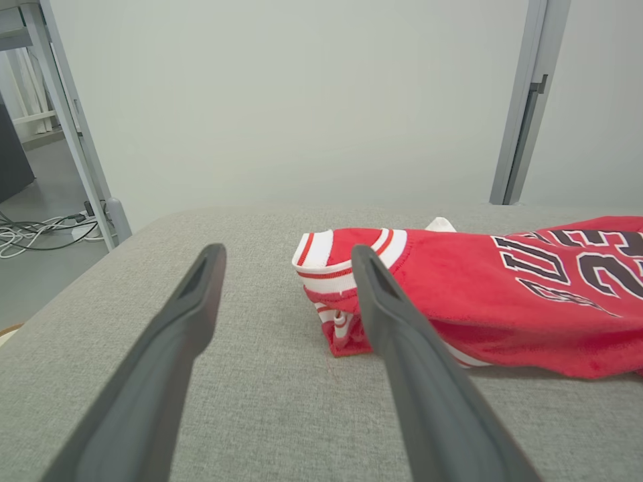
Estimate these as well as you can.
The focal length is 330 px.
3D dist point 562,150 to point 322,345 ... 0.70 m
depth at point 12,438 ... 0.19 m
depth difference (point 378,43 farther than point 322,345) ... 0.36 m
